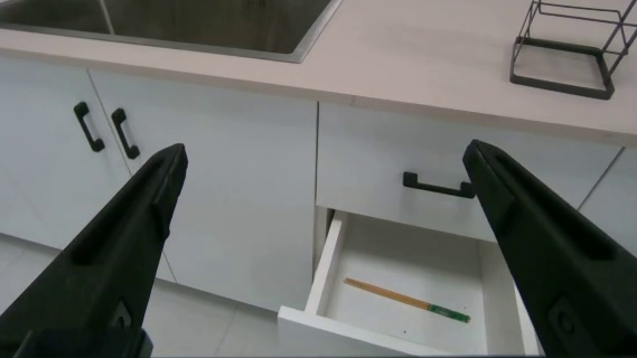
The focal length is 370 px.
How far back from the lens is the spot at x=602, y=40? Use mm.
About 657 millimeters.
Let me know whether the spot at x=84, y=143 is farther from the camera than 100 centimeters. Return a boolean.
false
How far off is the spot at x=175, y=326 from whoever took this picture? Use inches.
It's about 38.7 inches away.
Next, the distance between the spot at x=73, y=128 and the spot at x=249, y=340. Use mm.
roughly 660 millimeters
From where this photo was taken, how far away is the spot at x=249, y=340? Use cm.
Maybe 96.5 centimeters.
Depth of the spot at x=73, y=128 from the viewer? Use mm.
674 millimeters from the camera.
